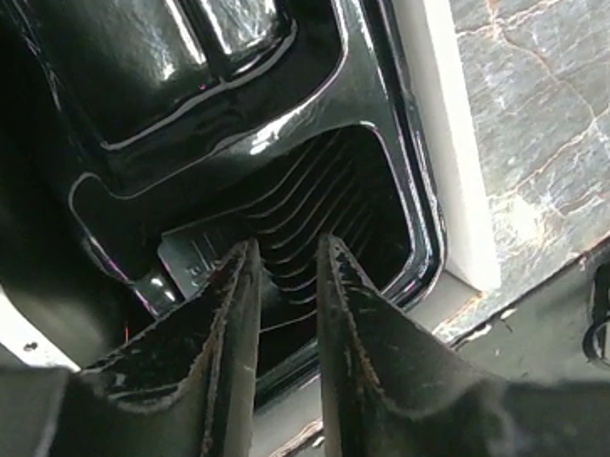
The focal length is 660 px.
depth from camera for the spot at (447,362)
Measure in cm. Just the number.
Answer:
8.2
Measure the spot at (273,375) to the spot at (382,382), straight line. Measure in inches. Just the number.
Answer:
3.7
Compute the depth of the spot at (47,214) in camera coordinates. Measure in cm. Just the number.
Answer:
12.1
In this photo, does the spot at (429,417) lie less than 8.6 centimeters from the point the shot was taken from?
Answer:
Yes
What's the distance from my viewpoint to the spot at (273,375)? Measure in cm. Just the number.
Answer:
16.5
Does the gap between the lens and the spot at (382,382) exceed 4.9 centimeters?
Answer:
Yes
